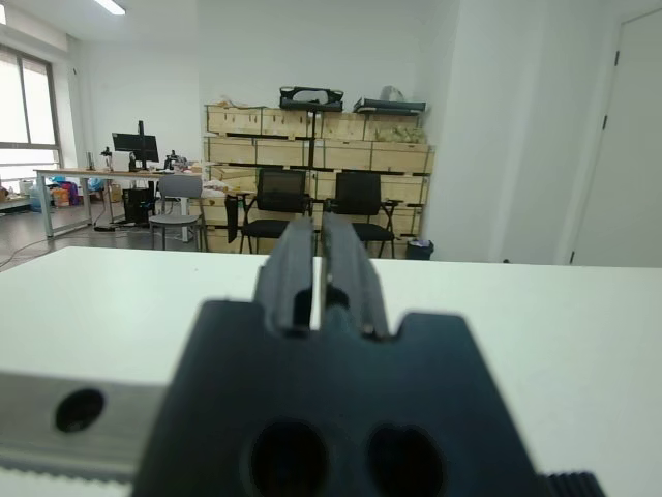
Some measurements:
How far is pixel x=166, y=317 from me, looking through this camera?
1.4 feet
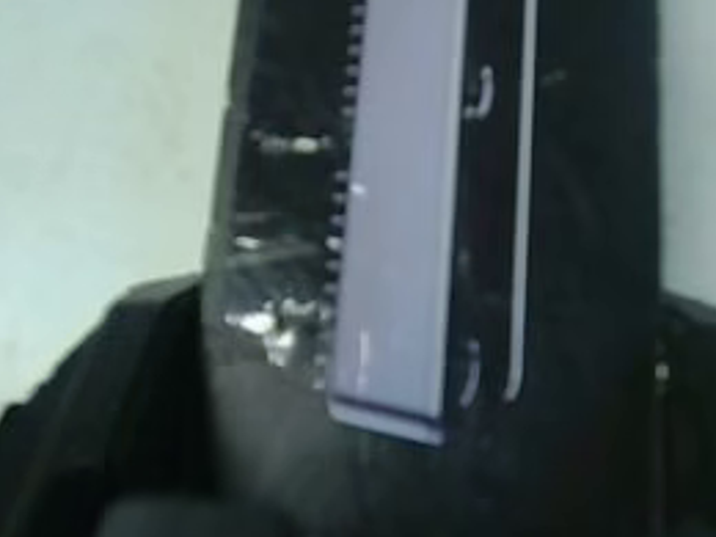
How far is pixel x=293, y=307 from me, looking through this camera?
0.3 feet
